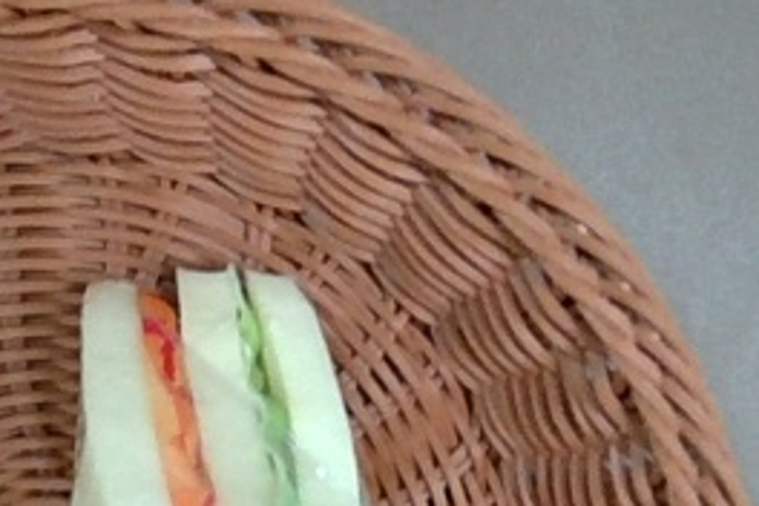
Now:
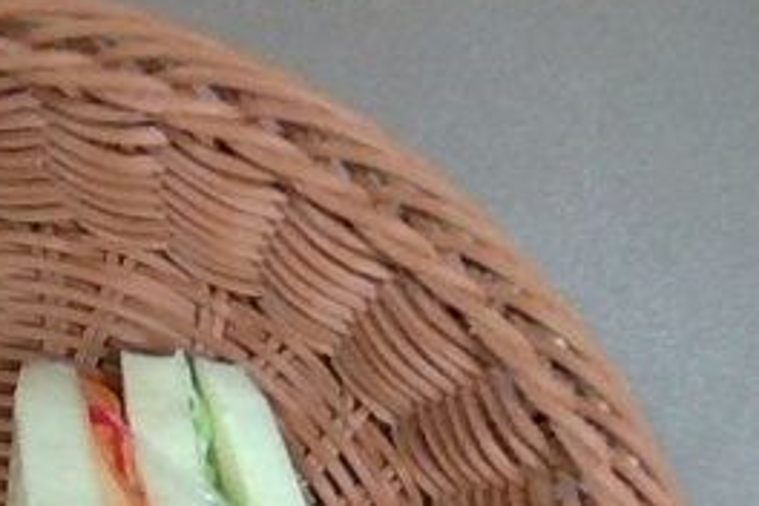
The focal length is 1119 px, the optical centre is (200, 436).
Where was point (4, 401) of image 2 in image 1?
[73, 320]
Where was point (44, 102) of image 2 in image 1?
[100, 36]
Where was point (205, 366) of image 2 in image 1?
[254, 278]
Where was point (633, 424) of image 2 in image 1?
[654, 302]
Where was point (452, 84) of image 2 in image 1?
[474, 3]
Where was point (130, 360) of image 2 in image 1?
[185, 277]
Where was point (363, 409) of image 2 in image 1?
[404, 311]
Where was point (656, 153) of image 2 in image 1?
[671, 57]
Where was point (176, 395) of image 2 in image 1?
[225, 306]
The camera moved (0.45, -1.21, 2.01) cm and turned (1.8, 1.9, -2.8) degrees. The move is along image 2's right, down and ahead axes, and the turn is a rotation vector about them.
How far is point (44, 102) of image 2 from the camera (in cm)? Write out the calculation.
In image 1: (100, 36)
Lens distortion: small
Corrected for the turn = (100, 36) rotated by (-1.8, -1.9, 2.8) degrees = (82, 69)
Shift in x = 82 − 44 = 38 px
Pixels from centre = 82 − 200 = -118 px
Depth = (focal length × move right − pixels from centre × move ahead) / shift = (1119 × 0.45 − (-118) × 2.01) / 38 = (503.55 − (-237.18)) / 38 = 740.73 / 38 = 19.5 cm
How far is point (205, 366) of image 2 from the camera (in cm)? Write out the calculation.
In image 1: (254, 278)
Lens distortion: small
Corrected for the turn = (254, 278) rotated by (-1.8, -1.9, 2.8) degrees = (223, 316)
Shift in y = 316 − 366 = -50 px
Pixels from centre = 316 − 436 = -120 px
Depth = (focal length × move down − pixels from centre × move ahead) / shift = (1119 × (-1.21) − (-120) × 2.01) / (-50) = (-1353.99 − (-241.2)) / (-50) = -1112.79 / (-50) = 22.3 cm
